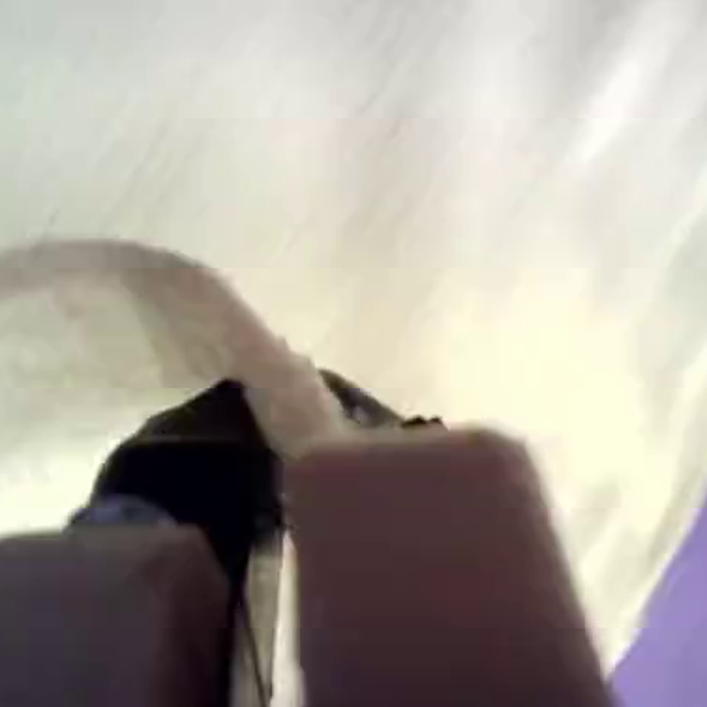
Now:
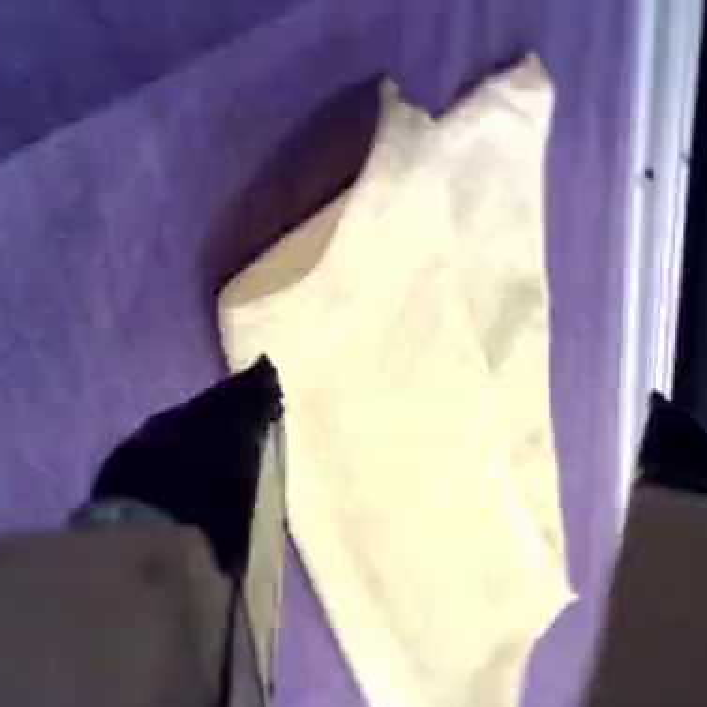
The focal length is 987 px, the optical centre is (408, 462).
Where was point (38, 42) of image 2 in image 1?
out of view
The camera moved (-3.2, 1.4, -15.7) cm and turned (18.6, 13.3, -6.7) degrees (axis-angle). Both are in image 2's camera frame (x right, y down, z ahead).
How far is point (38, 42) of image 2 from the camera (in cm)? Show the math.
Same point in image 1: out of view, so can't triangulate
Estimated depth ≈ 17.7 cm
